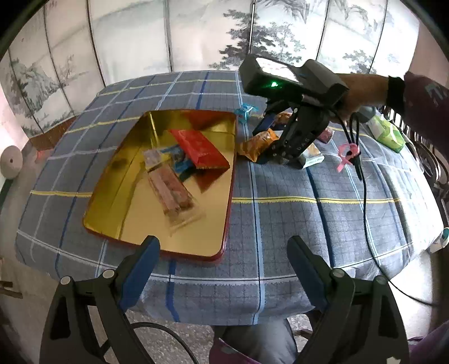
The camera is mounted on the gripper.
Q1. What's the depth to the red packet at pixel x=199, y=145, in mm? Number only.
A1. 261

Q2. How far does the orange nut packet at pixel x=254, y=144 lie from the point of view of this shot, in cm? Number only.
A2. 27.1

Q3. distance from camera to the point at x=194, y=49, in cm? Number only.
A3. 79.6

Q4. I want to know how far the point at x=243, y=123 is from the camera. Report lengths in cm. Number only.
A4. 34.0

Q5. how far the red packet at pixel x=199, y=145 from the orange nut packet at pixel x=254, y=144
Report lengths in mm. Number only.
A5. 88

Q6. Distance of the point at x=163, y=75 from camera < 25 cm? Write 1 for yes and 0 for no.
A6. 0

